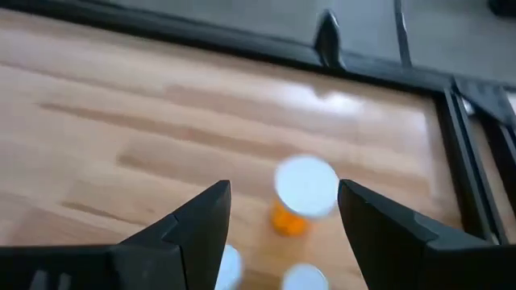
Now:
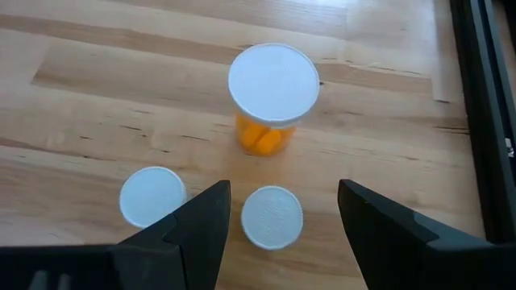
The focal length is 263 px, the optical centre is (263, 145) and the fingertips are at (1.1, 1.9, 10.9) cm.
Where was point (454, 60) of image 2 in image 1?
[444, 164]
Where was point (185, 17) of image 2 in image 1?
[232, 119]
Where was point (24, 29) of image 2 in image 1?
[114, 122]
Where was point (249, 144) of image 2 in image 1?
[283, 227]
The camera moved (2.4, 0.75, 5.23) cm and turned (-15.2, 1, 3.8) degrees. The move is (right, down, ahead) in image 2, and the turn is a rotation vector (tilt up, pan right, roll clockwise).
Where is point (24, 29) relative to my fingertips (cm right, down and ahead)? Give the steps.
In image 1: (114, 122)
Lens distortion: small
Corrected for the turn = (114, 122) rotated by (15.2, -1, -3.8) degrees = (96, 59)
Shift in x = 96 - 24 = 72 px
Pixels from centre = 96 - 263 = -167 px
Depth = (focal length * move right - pixels from centre * move ahead) / shift = (263 * 2.4 - (-167) * 5.23) / 72 = (631.2 - (-873.41)) / 72 = 1504.61 / 72 = 20.9 cm
Right of the camera ≈ -19.2 cm
Down from the camera ≈ -9.3 cm
From the fingertips = (right, down, depth) - fingertips = (-19.2, -9.3, 20.9) - (1.1, 1.9, 10.9) = (-20.3, -11.2, 10.0) cm
Between the fingers? no
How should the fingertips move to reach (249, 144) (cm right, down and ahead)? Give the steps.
In image 1: (283, 227)
Lens distortion: small
Corrected for the turn = (283, 227) rotated by (15.2, -1, -3.8) degrees = (280, 153)
Shift in x = 280 - 249 = 31 px
Pixels from centre = 280 - 263 = 17 px
Depth = (focal length * move right - pixels from centre * move ahead) / shift = (263 * 2.4 - 17 * 5.23) / 31 = (631.2 - 88.91) / 31 = 542.29 / 31 = 17.5 cm
Right of the camera = (x - centre x) * depth / focal length = (249 - 263) * 17.5 / 263 = -0.9 cm
Down from the camera = (y - centre y) * depth / focal length = (144 - 145) * 17.5 / 263 = -0.1 cm
From the fingertips = (right, down, depth) - fingertips = (-0.9, -0.1, 17.5) - (1.1, 1.9, 10.9) = (-2.0, -2.0, 6.6) cm
Between the fingers? no
